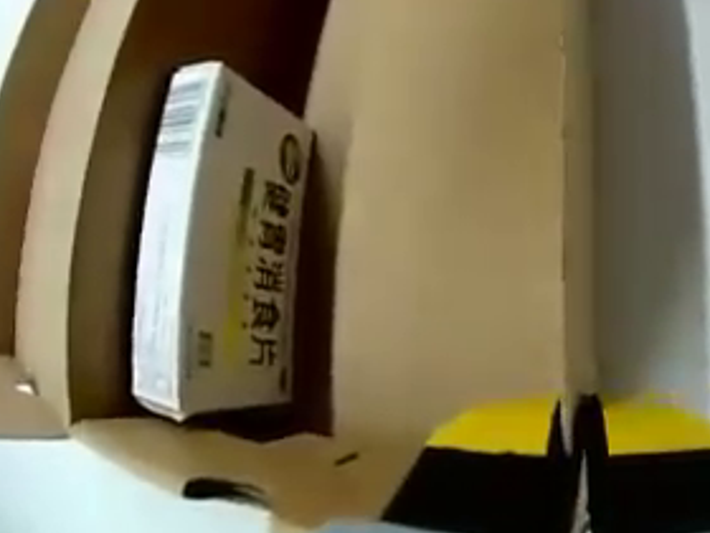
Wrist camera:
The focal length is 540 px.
### How far is the shoe box at (452, 92) from me, looking through this camera?
Options: 1.287m | 0.692m | 0.200m | 0.372m
0.200m

### How far is the small packet at (216, 237) from me, looking through this camera?
Options: 0.374m | 0.093m | 0.186m
0.186m

### How far is the spot at pixel (315, 361) from me, looking through this camera?
Options: 0.082m | 0.050m | 0.134m | 0.217m
0.217m

### How far is the spot at pixel (384, 529) from me, looking through this camera?
Options: 0.043m | 0.025m | 0.072m
0.072m

### How far is the spot at pixel (229, 338) from me, looking through this camera?
Options: 0.192m | 0.338m | 0.109m
0.192m

### How far is the spot at pixel (536, 173) from me, looking through this camera?
Options: 0.056m | 0.121m | 0.178m | 0.082m
0.178m

### For this image, determine the depth of the spot at pixel (171, 46).
Options: 0.112m | 0.189m
0.189m

